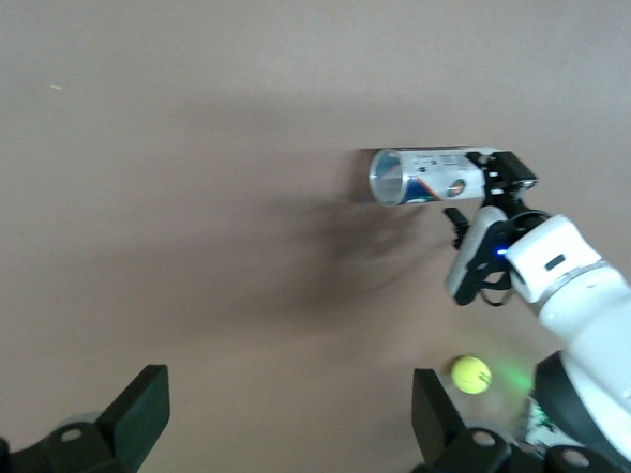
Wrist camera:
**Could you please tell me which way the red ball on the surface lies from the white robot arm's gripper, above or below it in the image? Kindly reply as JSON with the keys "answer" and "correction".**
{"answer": "below", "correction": "The ball is yellow-green, not red."}

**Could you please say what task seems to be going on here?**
A robot arm seems to be handling a cylindrical container near a tennis ball, perhaps to put the ball in it.

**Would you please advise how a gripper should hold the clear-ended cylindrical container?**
Gently around its sides, without crushing it.

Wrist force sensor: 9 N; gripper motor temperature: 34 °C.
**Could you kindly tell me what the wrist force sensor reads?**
9 N

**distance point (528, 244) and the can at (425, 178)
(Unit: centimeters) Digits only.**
14.2

